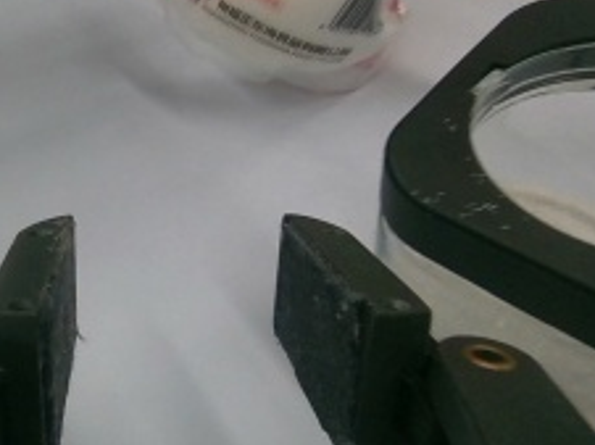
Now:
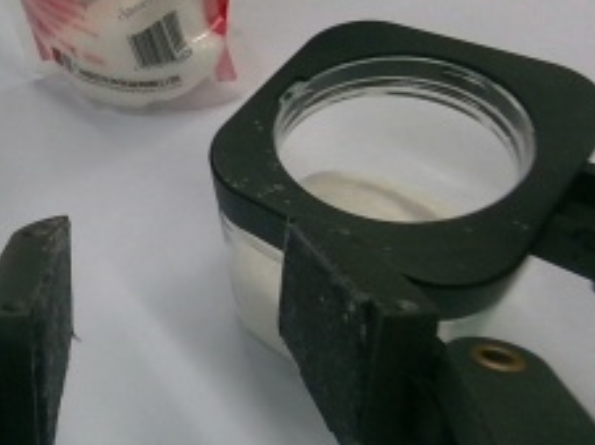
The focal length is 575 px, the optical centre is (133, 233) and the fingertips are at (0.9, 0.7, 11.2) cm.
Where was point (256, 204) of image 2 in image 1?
[457, 226]
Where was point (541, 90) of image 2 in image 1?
out of view
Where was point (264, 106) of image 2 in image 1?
[453, 99]
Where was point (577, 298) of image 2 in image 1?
out of view
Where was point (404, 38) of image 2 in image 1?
out of view
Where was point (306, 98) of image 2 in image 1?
[504, 91]
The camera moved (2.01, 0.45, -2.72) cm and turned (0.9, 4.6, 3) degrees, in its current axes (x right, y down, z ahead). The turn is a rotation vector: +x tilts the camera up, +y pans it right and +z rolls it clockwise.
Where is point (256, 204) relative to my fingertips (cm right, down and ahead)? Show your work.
Same point in image 1: (457, 226)
Lens distortion: small
Without the rotation = (457, 226) rotated by (-0.9, -4.6, -3) degrees = (398, 220)
Shift in x = 398 - 256 = 142 px
Pixels from centre = 398 - 133 = 265 px
Depth = (focal length × move right - pixels from centre × move ahead) / shift = (575 × 2.01 - 265 × (-2.72)) / 142 = (1155.75 - (-720.8)) / 142 = 1876.55 / 142 = 13.2 cm
Right of the camera = (x - centre x) × depth / focal length = (256 - 133) × 13.2 / 575 = 2.8 cm
Down from the camera = (y - centre y) × depth / focal length = (204 - 233) × 13.2 / 575 = -0.7 cm
From the fingertips = (right, down, depth) - fingertips = (2.8, -0.7, 13.2) - (0.9, 0.7, 11.2) = (1.9, -1.4, 2.0) cm
Between the fingers? no
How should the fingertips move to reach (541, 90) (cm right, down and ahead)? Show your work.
Same point in image 1: out of view, so can't triangulate
Depth ≈ 13.1 cm
Right of the camera = (x - centre x) × depth / focal length = (541 - 133) × 13.1 / 575 = 9.3 cm
Down from the camera = (y - centre y) × depth / focal length = (90 - 233) × 13.1 / 575 = -3.3 cm
From the fingertips = (right, down, depth) - fingertips = (9.3, -3.3, 13.1) - (0.9, 0.7, 11.2) = (8.4, -4.0, 1.9) cm
Between the fingers? no
